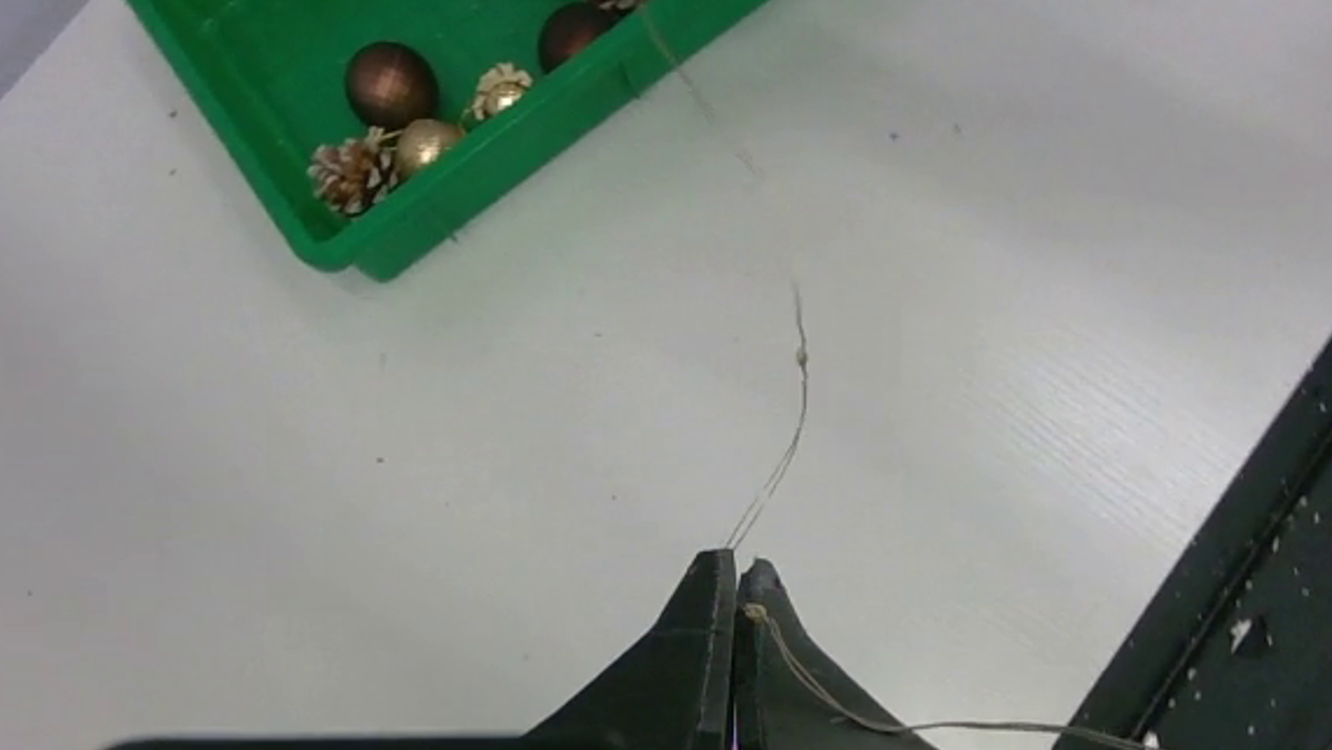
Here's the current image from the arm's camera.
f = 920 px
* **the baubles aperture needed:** 46 mm.
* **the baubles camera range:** 472 mm.
